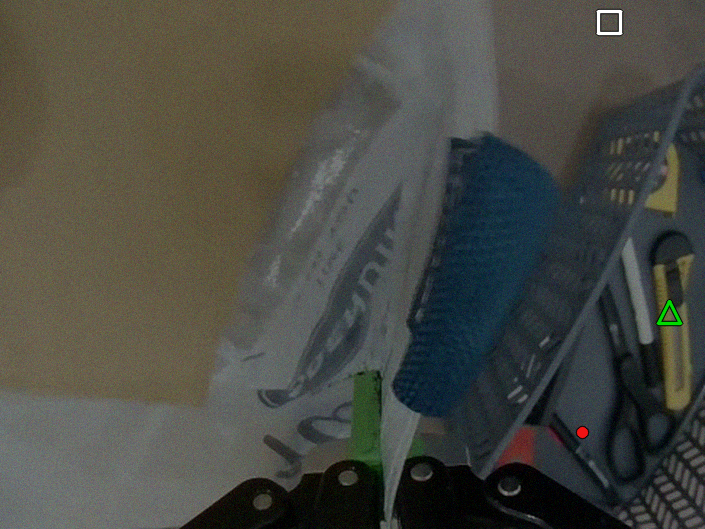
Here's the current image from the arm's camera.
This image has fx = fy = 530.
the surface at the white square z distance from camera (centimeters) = 33
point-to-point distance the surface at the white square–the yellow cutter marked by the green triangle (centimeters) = 22
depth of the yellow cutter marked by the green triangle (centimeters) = 34
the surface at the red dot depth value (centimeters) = 36
